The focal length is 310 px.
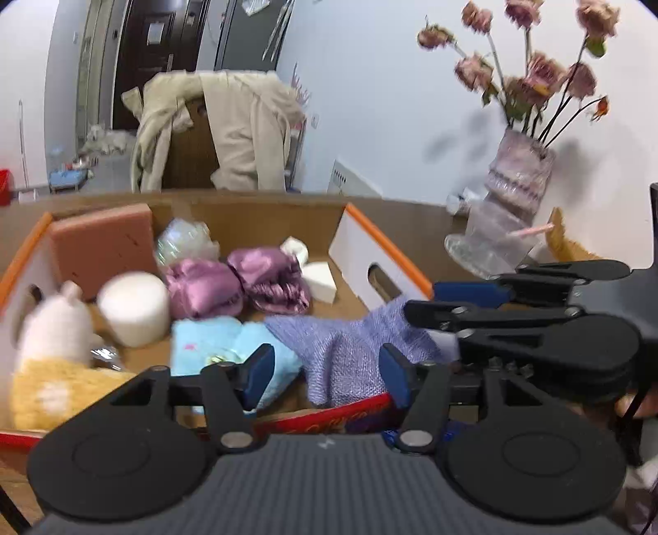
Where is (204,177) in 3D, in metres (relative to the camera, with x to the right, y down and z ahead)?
(-0.393, -0.311, 0.886)

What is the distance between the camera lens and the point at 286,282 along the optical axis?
0.873 ft

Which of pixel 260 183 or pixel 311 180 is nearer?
pixel 260 183

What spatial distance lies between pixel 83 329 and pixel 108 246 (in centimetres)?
9.3

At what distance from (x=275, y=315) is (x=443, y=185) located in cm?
74.6

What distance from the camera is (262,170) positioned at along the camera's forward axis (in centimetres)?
90.5

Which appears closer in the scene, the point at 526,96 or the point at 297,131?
the point at 526,96

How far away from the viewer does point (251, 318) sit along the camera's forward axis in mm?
260

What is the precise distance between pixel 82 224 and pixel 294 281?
202 millimetres

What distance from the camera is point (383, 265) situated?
0.288 meters

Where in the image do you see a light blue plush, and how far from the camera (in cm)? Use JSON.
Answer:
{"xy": [206, 350], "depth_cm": 18.3}

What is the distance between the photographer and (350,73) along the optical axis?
1.243 metres

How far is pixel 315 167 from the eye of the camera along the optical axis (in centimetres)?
164.2

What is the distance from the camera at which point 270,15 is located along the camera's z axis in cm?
191.8

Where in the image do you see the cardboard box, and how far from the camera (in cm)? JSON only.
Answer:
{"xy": [391, 251], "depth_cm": 27.7}

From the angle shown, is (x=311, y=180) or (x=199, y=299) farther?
(x=311, y=180)

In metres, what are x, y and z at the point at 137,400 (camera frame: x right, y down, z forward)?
(-0.057, 0.037, 0.073)

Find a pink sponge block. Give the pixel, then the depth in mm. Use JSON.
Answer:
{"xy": [103, 243], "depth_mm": 213}

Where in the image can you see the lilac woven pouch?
(346, 354)

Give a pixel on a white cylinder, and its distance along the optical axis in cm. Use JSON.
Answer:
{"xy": [134, 309], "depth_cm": 19.4}

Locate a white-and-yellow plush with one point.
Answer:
[54,350]

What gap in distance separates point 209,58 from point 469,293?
14.776ft

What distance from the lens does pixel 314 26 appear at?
5.115 feet
